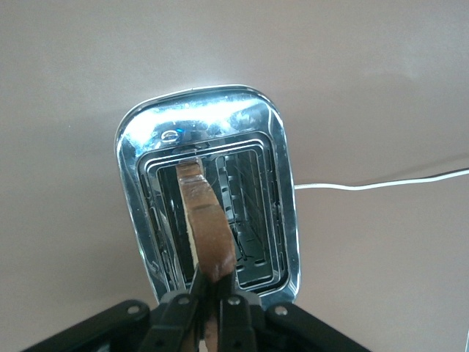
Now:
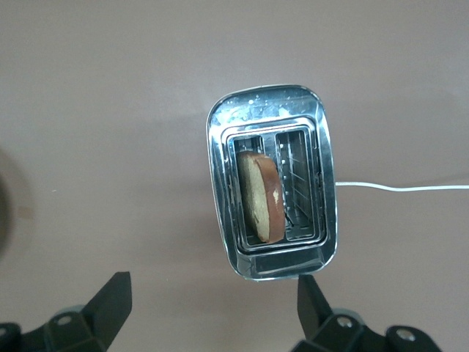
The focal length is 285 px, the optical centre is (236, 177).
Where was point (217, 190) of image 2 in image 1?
[141, 239]
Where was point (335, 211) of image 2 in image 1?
[297, 247]
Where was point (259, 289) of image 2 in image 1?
hidden
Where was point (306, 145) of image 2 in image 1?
[259, 170]
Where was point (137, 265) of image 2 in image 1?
[54, 307]
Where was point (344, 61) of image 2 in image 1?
[297, 40]
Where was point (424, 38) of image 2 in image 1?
[386, 13]
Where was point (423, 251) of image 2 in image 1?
[379, 248]
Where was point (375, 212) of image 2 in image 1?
[333, 213]
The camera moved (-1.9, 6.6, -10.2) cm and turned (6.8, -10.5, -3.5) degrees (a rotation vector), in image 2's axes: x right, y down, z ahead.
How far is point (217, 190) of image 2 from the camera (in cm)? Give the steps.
Match in image 1: (141, 239)
Lens distortion: small
Without the rotation = (141, 239) rotated by (-6.8, 10.5, 3.5) degrees = (190, 268)
Parallax in y = 268 - 190 = 78 px
Pixels from centre = 268 - 177 = 91 px
Depth = (focal length × move down - pixels from centre × move ahead) / parallax = (285 × 6.6 - 91 × (-10.2)) / 78 = (1881 - (-928.2)) / 78 = 2809.2 / 78 = 36.0 cm
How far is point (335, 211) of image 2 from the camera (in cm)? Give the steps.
Match in image 1: (297, 247)
Lens distortion: small
Without the rotation = (297, 247) rotated by (-6.8, 10.5, 3.5) degrees = (352, 295)
Parallax in y = 295 - 211 = 84 px
Pixels from centre = 295 - 177 = 118 px
Depth = (focal length × move down - pixels from centre × move ahead) / parallax = (285 × 6.6 - 118 × (-10.2)) / 84 = (1881 - (-1203.6)) / 84 = 3084.6 / 84 = 36.7 cm
